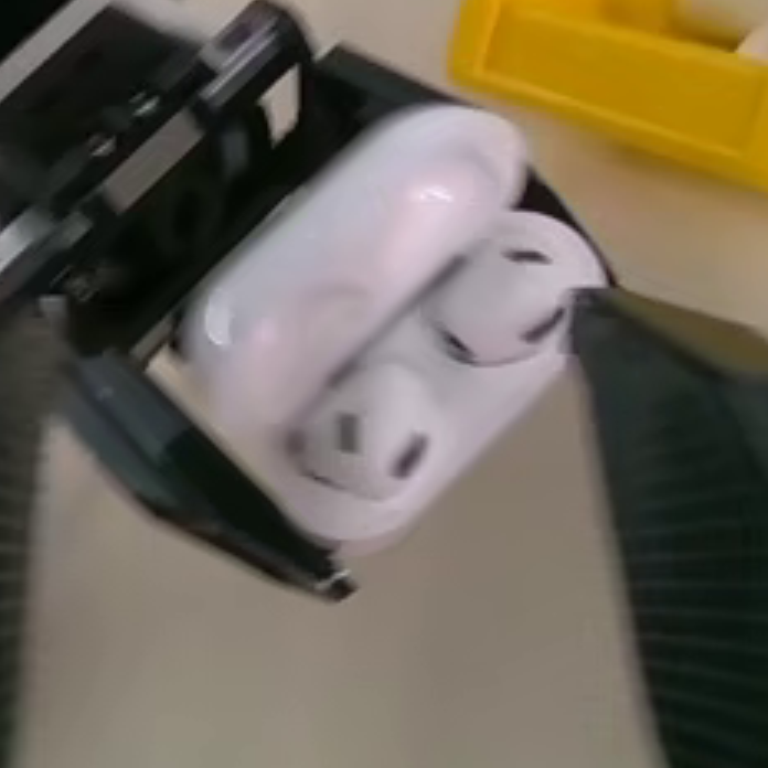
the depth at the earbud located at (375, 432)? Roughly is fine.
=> 0.18m
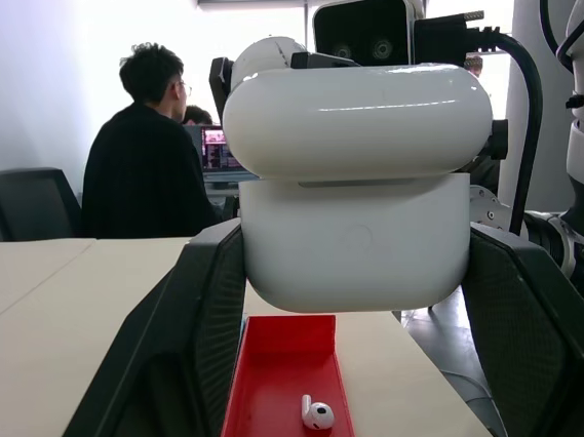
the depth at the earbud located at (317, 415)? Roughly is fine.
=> 0.29m
